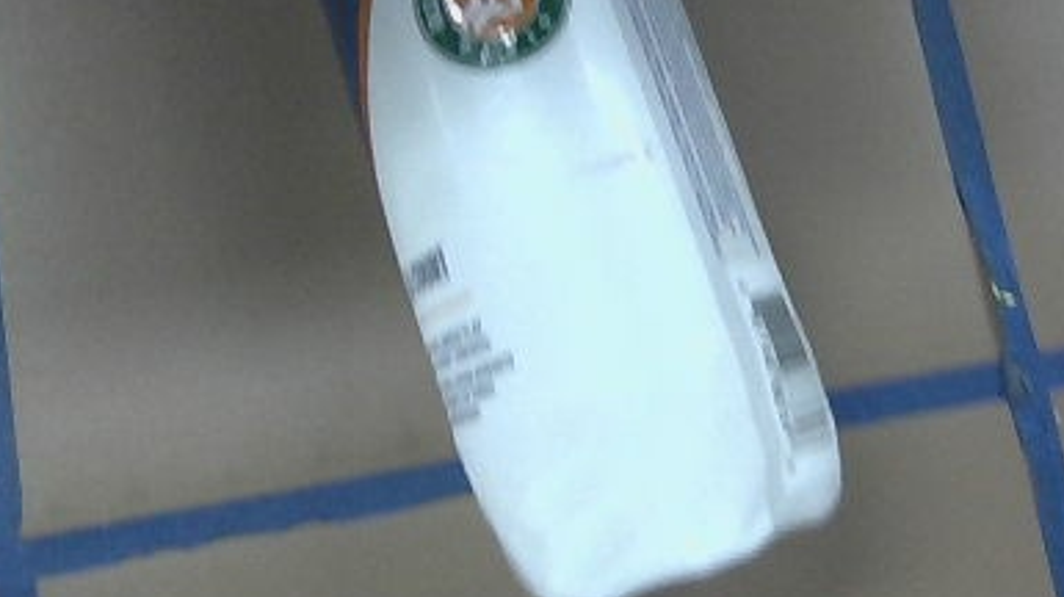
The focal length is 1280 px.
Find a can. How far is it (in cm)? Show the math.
Pixel: (515, 81)
Endpoints: (366, 122), (684, 10)
Size in pixels = sqrt((684 - 366)^2 + (122 - 10)^2) = 337 px
Physical size: about 6.7 cm
Distance from the camera = focal length * physical size / size in pixels = 1280 * 6.7 / 337 = 25.4 cm
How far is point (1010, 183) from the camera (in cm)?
31.7
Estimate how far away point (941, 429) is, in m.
0.306
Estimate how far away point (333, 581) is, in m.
0.291
